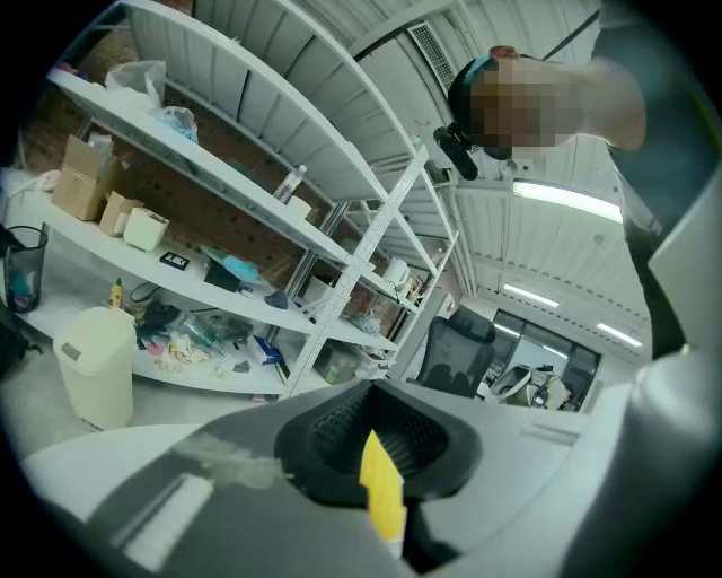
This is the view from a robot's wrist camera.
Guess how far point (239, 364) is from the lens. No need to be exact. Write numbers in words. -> Seventy-seven centimetres.
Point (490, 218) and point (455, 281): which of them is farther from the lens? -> Point (455, 281).
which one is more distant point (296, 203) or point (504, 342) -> Point (504, 342).
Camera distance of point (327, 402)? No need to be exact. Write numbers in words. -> Eight centimetres.
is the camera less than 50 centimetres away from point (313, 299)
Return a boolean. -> False
